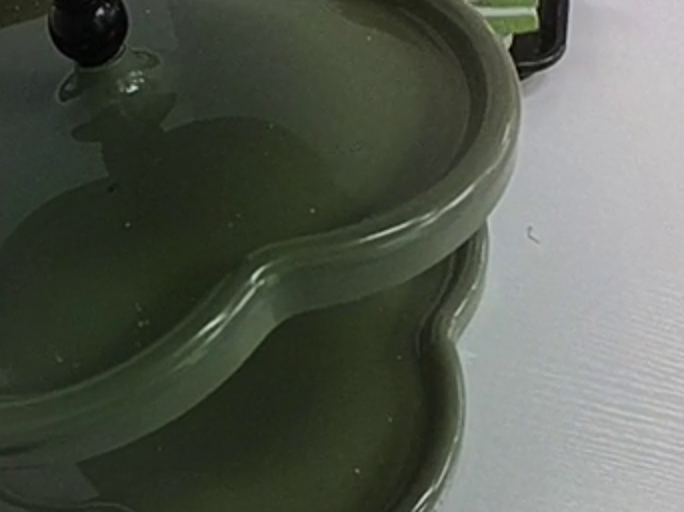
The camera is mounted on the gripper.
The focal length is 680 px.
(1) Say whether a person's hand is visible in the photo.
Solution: No
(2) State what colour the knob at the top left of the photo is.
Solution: Black
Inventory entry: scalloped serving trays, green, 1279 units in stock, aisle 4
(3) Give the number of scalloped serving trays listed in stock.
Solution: 1279 units
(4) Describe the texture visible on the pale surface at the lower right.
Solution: Fine wavy ripples or grain lines
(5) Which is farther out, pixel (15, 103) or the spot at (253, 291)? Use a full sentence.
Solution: Of pixel (15, 103) and the spot at (253, 291), the one with the larger depth is pixel (15, 103).
